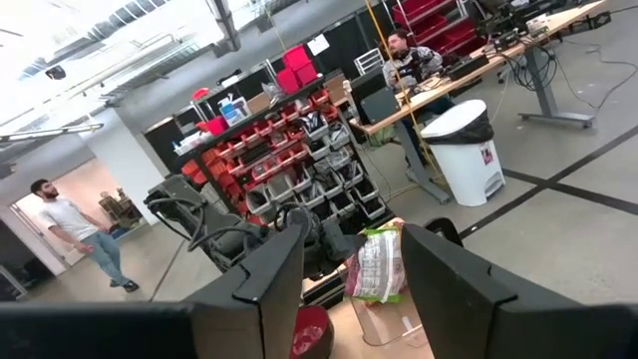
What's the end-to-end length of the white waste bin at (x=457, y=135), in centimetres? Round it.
Approximately 61 centimetres.
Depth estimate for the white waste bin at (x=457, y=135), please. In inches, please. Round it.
It's roughly 75 inches from the lens.
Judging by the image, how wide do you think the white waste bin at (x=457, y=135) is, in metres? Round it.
Maybe 0.35 metres.
